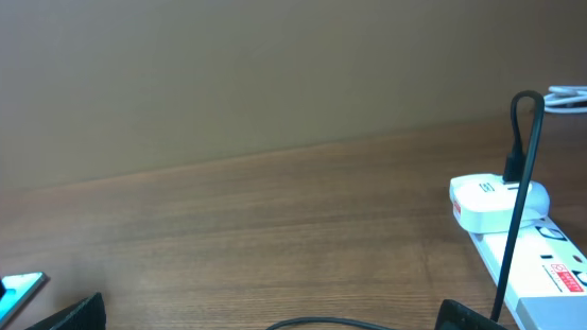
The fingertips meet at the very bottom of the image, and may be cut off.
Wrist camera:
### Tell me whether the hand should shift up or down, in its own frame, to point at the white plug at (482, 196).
Down.

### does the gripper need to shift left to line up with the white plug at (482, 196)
Nope

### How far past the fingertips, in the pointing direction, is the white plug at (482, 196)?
7.7 in forward.

